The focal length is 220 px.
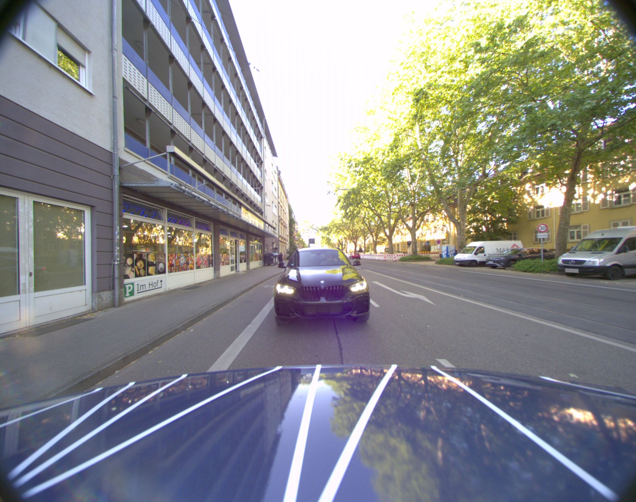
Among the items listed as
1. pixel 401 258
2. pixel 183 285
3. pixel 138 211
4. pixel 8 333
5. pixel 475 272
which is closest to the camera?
pixel 8 333

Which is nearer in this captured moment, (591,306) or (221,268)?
(591,306)

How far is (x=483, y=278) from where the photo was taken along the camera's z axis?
12.5m

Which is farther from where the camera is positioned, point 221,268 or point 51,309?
point 221,268

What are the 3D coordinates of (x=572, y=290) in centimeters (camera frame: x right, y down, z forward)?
(967, 141, 854)

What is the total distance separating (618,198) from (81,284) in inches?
1457

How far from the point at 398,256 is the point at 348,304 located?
4007cm

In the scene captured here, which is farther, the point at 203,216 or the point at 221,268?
the point at 221,268

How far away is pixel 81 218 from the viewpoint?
16.5ft

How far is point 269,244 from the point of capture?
28014mm

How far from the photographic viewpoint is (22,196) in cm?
388

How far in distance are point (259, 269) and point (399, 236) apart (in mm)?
57103

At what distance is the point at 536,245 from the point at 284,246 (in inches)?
1478

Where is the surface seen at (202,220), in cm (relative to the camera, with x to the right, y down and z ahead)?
(-547, -156, 1050)

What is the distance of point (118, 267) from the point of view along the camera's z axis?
5791 mm

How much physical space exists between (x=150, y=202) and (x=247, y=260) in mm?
11427

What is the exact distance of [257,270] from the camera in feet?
63.0

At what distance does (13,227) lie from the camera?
12.7 feet

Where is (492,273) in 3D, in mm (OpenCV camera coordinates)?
(12255, 1386, 15771)

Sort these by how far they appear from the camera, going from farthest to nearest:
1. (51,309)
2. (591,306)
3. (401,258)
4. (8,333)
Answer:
1. (401,258)
2. (591,306)
3. (51,309)
4. (8,333)

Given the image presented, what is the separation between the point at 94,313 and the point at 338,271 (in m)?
5.77

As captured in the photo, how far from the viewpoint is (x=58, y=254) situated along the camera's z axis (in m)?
4.57

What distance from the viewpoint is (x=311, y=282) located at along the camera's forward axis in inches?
180
